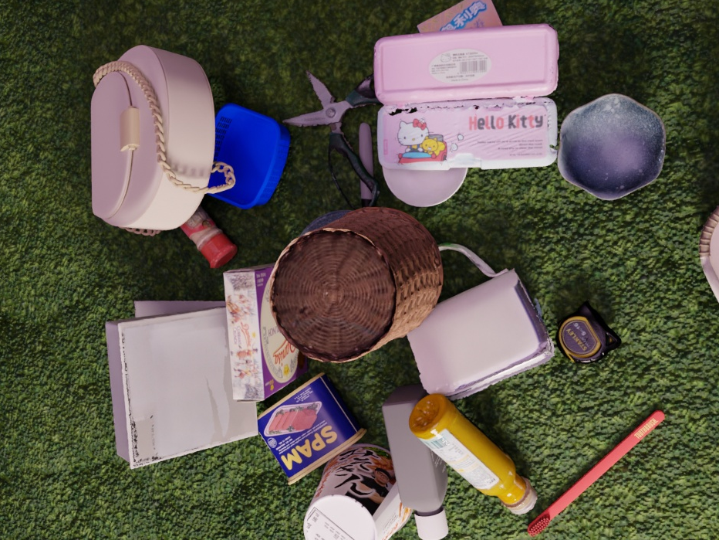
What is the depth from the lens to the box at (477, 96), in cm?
77.8
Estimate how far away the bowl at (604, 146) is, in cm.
76.6
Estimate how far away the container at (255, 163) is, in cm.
88.1
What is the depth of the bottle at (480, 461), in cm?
79.5
